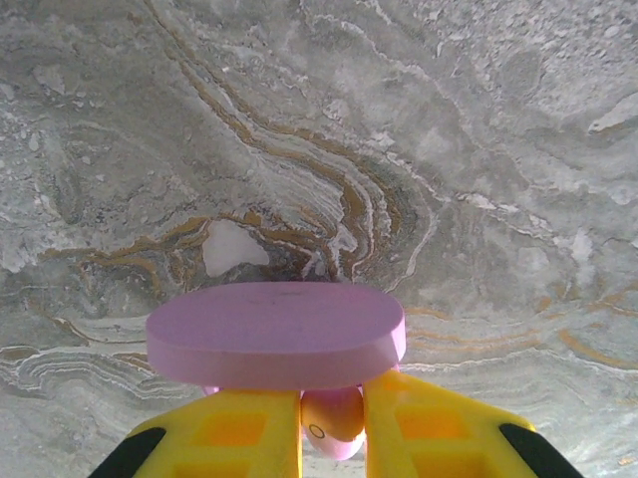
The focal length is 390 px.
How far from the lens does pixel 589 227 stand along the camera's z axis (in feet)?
0.364

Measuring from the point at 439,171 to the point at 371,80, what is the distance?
0.106 feet

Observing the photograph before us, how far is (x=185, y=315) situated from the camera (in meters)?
0.090

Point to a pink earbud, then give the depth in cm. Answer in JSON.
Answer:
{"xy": [334, 423], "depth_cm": 9.2}

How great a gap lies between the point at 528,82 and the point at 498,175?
0.084 feet

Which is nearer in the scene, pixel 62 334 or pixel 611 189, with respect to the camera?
pixel 611 189

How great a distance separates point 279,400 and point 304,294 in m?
0.036

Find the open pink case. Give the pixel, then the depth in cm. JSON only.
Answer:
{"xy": [273, 334], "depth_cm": 8.0}

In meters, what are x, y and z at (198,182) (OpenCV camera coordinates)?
(-0.039, -0.018, 0.121)

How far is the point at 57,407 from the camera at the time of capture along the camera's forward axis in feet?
0.482

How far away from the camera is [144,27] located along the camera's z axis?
113 millimetres

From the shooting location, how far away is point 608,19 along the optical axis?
0.326 ft

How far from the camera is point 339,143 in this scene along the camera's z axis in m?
0.114

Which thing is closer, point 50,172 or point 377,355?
point 377,355

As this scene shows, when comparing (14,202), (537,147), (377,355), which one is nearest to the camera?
(377,355)

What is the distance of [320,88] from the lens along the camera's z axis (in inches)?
4.38

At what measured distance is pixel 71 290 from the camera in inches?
5.31

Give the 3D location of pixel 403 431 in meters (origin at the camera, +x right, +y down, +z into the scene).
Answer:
(0.013, 0.032, 0.064)

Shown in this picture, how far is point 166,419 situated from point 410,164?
0.087 m
